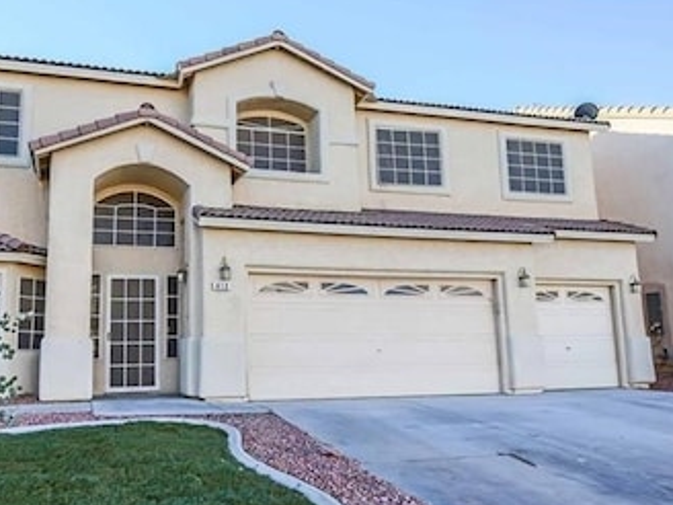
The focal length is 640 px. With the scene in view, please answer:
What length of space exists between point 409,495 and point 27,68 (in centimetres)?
1224

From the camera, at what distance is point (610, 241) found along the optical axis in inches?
675

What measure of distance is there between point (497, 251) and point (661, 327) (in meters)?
9.19

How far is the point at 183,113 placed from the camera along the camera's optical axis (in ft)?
49.3

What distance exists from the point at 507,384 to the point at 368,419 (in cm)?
517

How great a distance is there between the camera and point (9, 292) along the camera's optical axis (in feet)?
38.2

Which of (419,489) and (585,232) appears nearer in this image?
(419,489)

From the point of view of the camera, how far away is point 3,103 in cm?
1335

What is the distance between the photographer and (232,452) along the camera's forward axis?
7678 millimetres

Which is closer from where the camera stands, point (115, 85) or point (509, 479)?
point (509, 479)

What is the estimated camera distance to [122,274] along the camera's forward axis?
13.2 m

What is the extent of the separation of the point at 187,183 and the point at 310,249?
2926 millimetres

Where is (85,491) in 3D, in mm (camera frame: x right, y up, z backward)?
(-2402, -2281, -5831)

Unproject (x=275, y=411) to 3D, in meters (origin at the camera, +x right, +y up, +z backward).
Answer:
(-1.10, -2.77, -11.18)

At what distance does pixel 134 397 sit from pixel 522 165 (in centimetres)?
1229

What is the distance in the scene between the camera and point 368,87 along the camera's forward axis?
16347 millimetres

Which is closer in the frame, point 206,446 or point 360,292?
point 206,446

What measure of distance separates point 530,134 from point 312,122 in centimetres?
659

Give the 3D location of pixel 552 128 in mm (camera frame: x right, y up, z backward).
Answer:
(5961, 3533, -19205)

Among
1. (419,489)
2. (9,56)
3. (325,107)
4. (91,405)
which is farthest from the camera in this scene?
(325,107)

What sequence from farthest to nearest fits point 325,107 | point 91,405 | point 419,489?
1. point 325,107
2. point 91,405
3. point 419,489

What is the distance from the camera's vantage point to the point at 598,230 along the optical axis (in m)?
16.9

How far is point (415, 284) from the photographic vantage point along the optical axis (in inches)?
571
